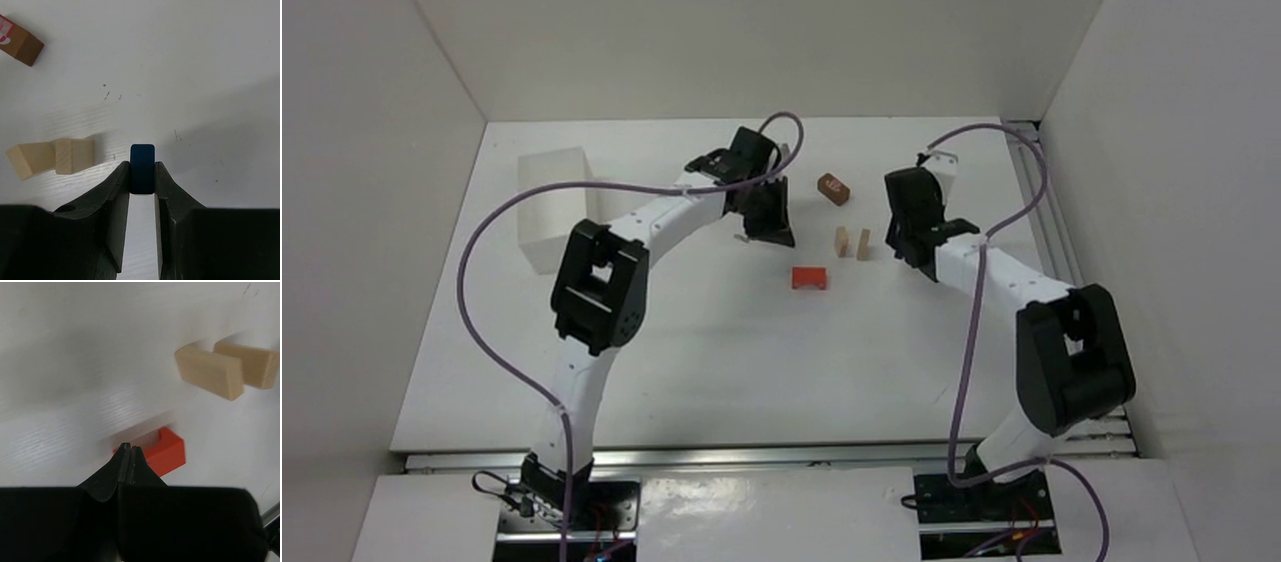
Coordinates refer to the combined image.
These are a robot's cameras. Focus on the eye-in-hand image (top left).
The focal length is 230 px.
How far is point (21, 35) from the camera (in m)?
0.223
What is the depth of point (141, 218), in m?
0.243
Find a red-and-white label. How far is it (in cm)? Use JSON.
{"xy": [6, 34], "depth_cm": 22.3}
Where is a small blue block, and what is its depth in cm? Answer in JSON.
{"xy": [142, 163], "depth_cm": 13.8}
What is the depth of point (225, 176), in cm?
24.0
